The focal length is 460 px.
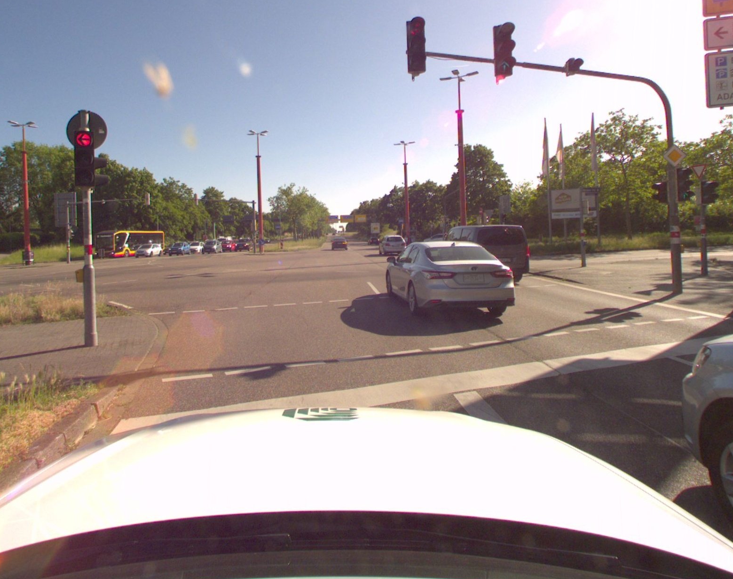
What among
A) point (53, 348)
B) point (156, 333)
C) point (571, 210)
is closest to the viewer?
point (53, 348)

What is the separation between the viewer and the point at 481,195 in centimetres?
6678

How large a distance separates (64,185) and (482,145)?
67559 mm

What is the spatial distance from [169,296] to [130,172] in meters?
57.5

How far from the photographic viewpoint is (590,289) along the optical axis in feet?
44.5

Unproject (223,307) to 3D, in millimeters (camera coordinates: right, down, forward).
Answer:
(-3365, 407, 10409)

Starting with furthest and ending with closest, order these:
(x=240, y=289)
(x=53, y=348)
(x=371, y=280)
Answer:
(x=371, y=280) > (x=240, y=289) > (x=53, y=348)

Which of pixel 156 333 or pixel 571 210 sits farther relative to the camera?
pixel 571 210

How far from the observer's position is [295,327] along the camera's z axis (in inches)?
321

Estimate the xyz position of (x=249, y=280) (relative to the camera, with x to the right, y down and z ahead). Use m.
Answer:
(-4.30, -0.31, 16.31)

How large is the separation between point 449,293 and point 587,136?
37718 mm

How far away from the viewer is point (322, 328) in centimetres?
786

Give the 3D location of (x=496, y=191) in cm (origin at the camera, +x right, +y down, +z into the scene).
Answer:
(1773, -1353, 6453)

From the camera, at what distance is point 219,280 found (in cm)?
1648

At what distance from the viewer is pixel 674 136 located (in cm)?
6709

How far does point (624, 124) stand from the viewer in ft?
123

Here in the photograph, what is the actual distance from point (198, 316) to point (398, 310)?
13.8 feet

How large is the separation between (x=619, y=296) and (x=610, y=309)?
7.44ft

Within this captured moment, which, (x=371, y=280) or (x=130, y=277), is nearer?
(x=371, y=280)

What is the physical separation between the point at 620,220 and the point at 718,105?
71.4 m

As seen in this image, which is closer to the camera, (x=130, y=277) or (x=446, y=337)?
(x=446, y=337)

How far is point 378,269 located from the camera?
68.4 ft

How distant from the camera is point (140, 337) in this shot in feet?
23.4
